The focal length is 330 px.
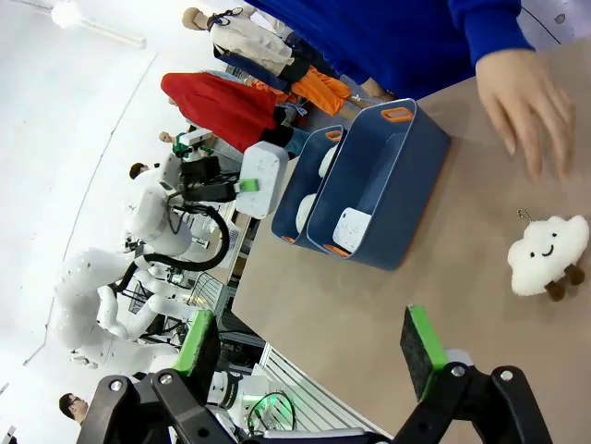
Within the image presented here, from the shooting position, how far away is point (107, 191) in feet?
14.183

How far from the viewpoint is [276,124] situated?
2689 mm

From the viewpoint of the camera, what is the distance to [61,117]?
3877 millimetres

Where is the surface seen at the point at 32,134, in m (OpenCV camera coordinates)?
(-3.893, -1.384, 3.709)

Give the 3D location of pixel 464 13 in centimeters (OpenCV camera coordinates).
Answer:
(22.4, -28.4, 33.8)

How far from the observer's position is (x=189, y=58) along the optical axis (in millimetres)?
4477

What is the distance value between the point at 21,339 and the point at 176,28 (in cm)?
523.9

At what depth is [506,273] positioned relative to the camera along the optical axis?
0.341 m

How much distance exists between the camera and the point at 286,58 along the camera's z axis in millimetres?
1932

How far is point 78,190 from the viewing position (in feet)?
13.546

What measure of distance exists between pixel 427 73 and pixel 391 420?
26.06 inches

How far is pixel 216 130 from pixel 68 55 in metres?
3.554

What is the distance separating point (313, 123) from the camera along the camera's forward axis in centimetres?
320.1

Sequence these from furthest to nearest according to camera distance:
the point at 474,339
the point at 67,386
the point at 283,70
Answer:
the point at 67,386
the point at 283,70
the point at 474,339

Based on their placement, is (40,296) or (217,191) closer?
(217,191)

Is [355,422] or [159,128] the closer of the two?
[355,422]

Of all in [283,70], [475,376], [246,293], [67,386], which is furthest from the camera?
[67,386]

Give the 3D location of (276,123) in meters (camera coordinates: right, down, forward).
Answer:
(-0.163, -0.872, 2.695)

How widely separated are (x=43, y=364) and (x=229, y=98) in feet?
15.469

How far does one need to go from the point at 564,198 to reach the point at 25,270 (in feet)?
18.656

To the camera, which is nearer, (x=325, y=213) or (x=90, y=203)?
(x=325, y=213)

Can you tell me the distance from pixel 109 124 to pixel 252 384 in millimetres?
4608

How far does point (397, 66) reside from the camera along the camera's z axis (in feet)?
2.095
